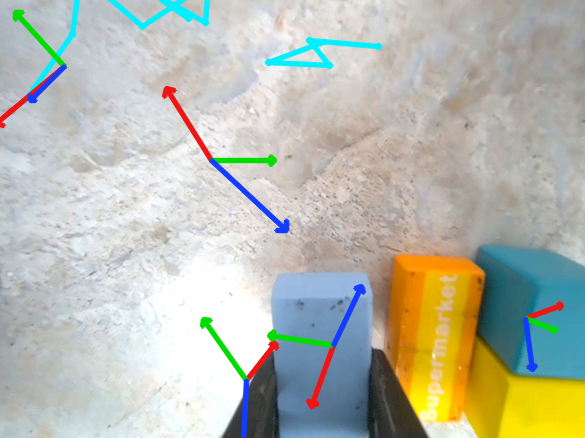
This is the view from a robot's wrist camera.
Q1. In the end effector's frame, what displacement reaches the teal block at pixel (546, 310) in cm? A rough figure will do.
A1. right by 7 centimetres / up by 3 centimetres / back by 0 centimetres

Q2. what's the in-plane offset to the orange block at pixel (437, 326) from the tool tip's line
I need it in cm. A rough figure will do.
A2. right by 4 centimetres / up by 1 centimetre

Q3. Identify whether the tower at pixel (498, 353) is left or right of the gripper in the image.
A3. right

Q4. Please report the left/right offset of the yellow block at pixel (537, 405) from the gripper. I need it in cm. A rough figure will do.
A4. right by 7 centimetres

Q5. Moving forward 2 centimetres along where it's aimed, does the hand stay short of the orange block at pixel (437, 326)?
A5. no

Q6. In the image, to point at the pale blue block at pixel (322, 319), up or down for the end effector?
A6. up

